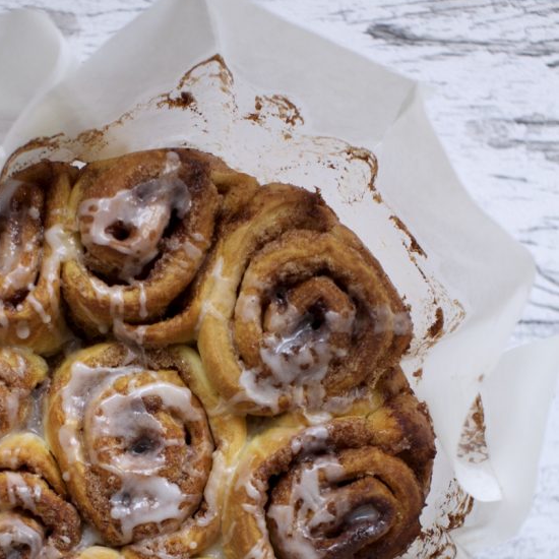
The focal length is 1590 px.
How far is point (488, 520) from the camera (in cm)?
66.1
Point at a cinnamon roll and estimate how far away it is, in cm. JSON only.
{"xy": [330, 501], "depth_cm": 64.9}
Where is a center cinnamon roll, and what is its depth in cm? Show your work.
Location: (141, 447)
Edges: (98, 347), (187, 553)
Apparent span = √((187 - 98)² + (553 - 347)²) = 224 px
True span ≈ 9.2 cm
Distance = focal length · true span / apparent span = 1590 · 9.2 / 224 = 65.3 cm
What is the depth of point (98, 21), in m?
0.749
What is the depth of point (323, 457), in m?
0.656
